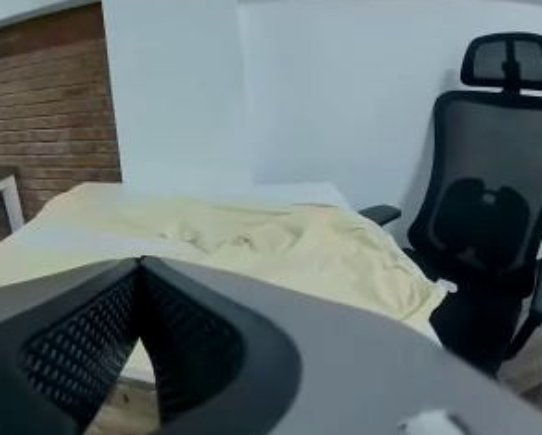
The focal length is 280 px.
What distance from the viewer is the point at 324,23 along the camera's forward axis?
85.4cm

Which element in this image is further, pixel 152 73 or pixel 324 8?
pixel 324 8

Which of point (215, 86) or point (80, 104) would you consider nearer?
point (215, 86)

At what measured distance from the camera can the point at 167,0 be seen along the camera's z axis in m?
0.585

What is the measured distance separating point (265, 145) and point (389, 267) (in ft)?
2.058

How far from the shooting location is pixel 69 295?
0.071 metres

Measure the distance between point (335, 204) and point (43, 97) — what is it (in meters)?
1.130

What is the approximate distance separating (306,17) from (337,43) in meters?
0.140

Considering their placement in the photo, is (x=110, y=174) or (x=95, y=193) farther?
(x=110, y=174)

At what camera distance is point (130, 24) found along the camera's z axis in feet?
1.960

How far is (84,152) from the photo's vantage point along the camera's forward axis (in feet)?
3.072

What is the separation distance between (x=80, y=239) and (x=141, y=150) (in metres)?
0.365

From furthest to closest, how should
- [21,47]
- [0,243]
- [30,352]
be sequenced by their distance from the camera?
[21,47] → [0,243] → [30,352]

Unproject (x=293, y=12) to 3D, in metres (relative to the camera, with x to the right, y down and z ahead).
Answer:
(0.129, -0.655, 0.818)

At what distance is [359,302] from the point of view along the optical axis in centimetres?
46.9

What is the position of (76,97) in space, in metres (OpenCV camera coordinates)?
(-0.722, -0.436, 0.824)

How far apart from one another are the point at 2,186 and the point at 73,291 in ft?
4.333

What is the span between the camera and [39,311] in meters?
0.057

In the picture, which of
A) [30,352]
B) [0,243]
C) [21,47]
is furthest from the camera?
[21,47]

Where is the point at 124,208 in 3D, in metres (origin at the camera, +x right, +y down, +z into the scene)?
(-0.363, -0.007, 0.666)

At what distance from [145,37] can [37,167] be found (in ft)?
2.661

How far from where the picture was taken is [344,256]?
0.556 meters

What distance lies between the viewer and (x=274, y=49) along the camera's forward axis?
0.864m
